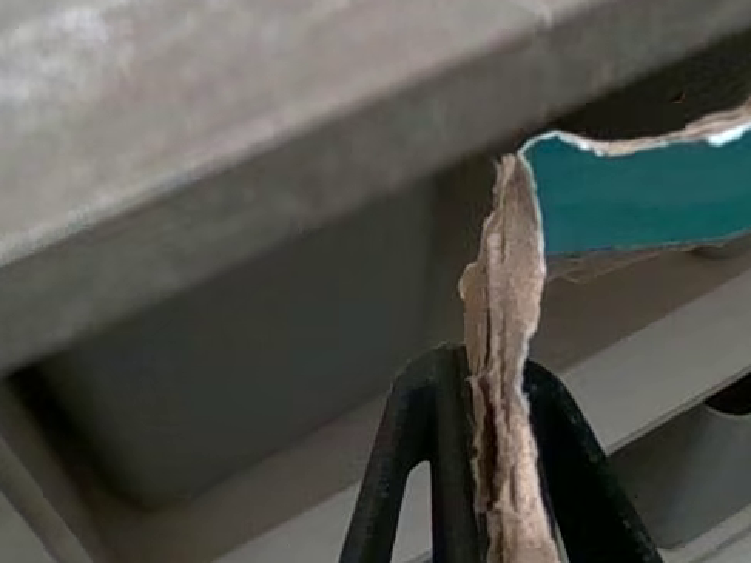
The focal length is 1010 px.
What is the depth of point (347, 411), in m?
0.71
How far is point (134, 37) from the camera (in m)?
0.28
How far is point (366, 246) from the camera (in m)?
0.57
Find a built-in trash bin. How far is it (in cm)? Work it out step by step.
Position in the image: (193, 391)
Opposite edges: (87, 442), (430, 276)
Size in pixels = √((430 − 87)² + (442 − 276)²) = 381 px
Actual size ≈ 23.3 cm
Depth = focal length × actual size ÷ size in pixels = 1010 × 23.3 ÷ 381 = 61.8 cm
